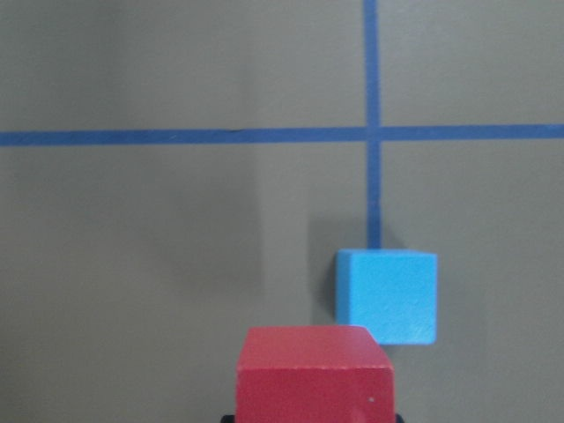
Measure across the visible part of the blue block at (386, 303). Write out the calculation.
Actual size ≈ 5.4 cm
Endpoints: (386, 250), (386, 344)
Size in the image = 344 − 250 = 94 px
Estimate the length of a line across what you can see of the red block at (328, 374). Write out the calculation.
Actual size ≈ 5.0 cm
Endpoints: (237, 374), (393, 374)
Size in the image = 393 − 237 = 156 px
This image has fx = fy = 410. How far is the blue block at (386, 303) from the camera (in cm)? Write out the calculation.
Depth = focal length × actual size / size in the image = 410 × 5.4 / 94 = 23.6 cm
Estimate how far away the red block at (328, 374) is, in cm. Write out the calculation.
Depth = focal length × actual size / size in the image = 410 × 5.0 / 156 = 13.1 cm
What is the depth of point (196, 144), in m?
0.289
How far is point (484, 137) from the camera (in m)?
0.292
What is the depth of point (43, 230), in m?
0.286
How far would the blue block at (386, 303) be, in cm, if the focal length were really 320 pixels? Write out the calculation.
Depth = focal length × actual size / size in the image = 320 × 5.4 / 94 = 18.4 cm
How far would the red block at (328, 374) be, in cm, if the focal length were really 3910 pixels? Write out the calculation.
Depth = focal length × actual size / size in the image = 3910 × 5.0 / 156 = 125.3 cm
